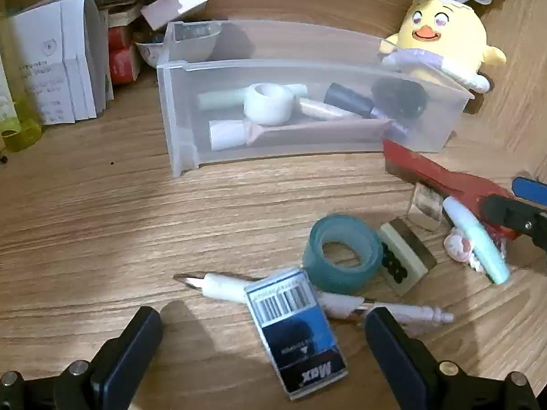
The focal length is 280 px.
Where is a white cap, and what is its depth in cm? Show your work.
Pixel: (227, 133)
Edges: (209, 135), (247, 135)
Size in pixels = 247 − 209 = 38 px
Real size ≈ 2.4 cm
Distance from the camera = focal length × real size / size in pixels = 280 × 2.4 / 38 = 17.7 cm
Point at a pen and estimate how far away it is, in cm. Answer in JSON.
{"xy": [217, 286], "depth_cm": 12.2}
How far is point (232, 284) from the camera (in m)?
0.122
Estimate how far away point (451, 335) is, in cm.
12.1
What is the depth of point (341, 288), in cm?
12.7
